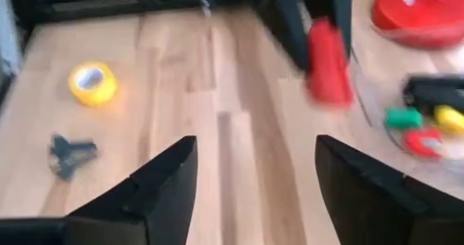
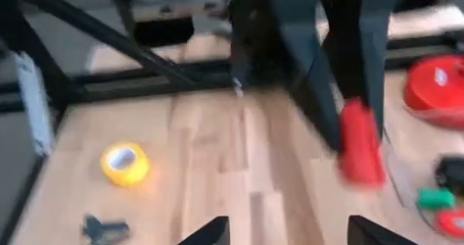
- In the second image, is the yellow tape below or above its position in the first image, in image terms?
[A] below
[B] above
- [A]
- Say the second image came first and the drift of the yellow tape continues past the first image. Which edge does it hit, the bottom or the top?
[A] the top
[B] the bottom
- [A]
